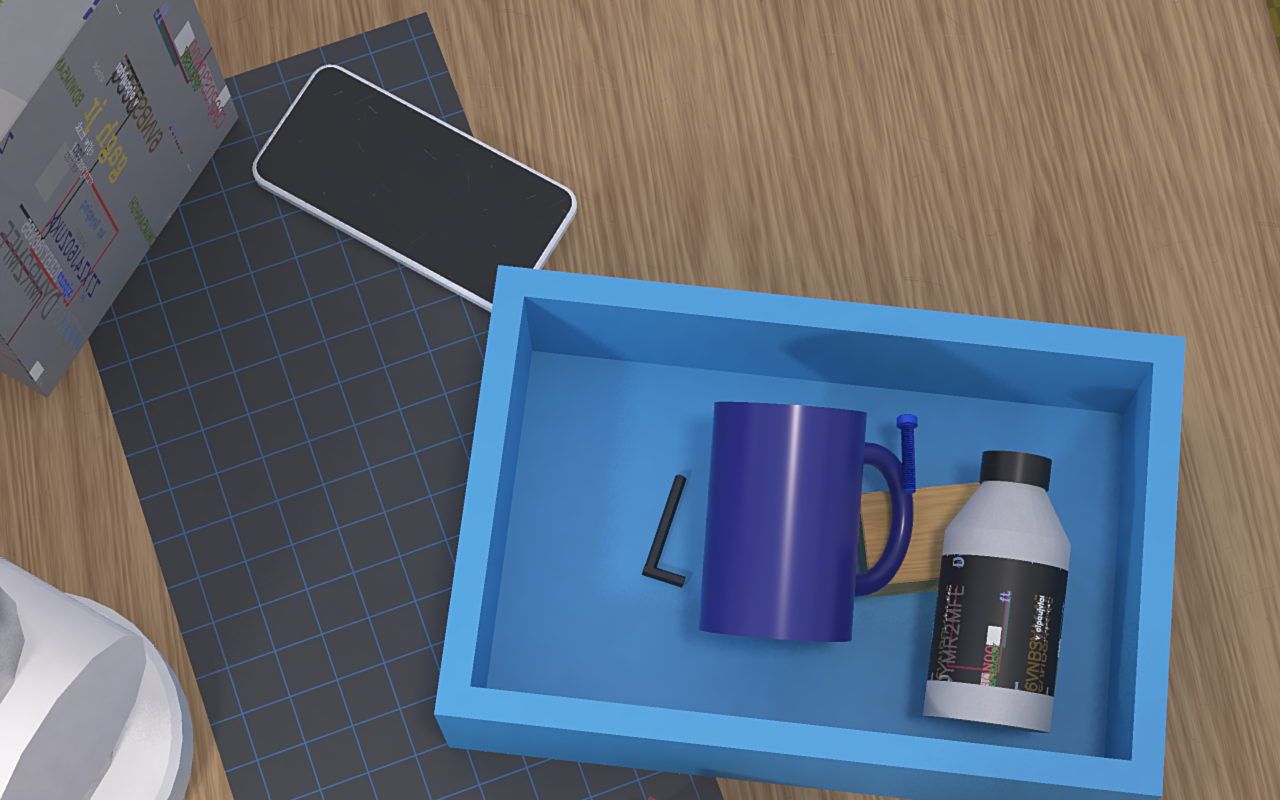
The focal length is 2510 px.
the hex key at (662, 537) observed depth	1131 millimeters
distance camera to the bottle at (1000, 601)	1050 millimeters
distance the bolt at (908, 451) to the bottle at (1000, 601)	85 millimeters
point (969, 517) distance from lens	1067 millimeters
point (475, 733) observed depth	1070 millimeters
